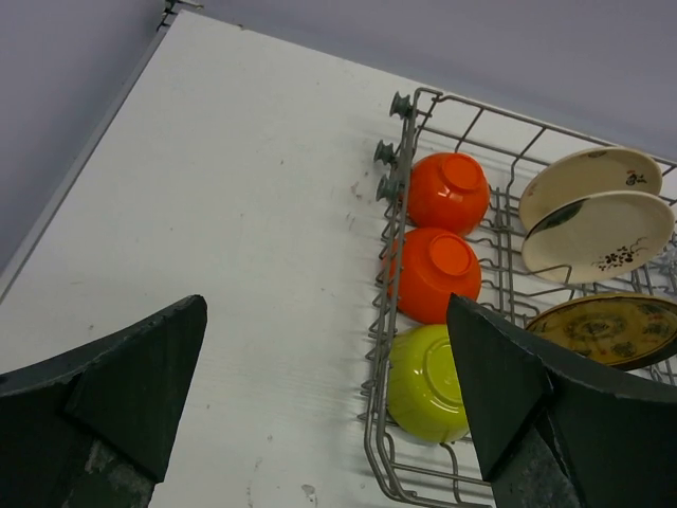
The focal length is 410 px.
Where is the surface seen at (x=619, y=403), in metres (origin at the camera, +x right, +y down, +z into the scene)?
(0.040, 0.022, 0.060)

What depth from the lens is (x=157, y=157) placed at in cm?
47.1

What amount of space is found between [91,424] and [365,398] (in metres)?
0.339

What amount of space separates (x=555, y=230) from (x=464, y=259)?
0.128 m

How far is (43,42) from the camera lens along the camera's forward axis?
407 millimetres

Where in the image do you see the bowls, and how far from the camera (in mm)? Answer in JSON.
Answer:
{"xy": [436, 273], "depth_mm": 409}

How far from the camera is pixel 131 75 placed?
0.529 metres

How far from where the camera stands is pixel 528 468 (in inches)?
3.50

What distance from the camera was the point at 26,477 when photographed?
0.069m

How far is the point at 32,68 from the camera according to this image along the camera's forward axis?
0.400 m

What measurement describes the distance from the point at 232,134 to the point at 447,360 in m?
0.364

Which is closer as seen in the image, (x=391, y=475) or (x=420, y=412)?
(x=391, y=475)

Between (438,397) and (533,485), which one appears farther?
(438,397)

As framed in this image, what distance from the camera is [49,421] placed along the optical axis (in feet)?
0.238

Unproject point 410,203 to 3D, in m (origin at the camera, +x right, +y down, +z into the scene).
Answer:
(0.078, -0.064, 0.492)

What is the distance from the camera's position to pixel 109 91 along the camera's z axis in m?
0.514

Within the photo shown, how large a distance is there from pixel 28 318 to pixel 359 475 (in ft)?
1.080
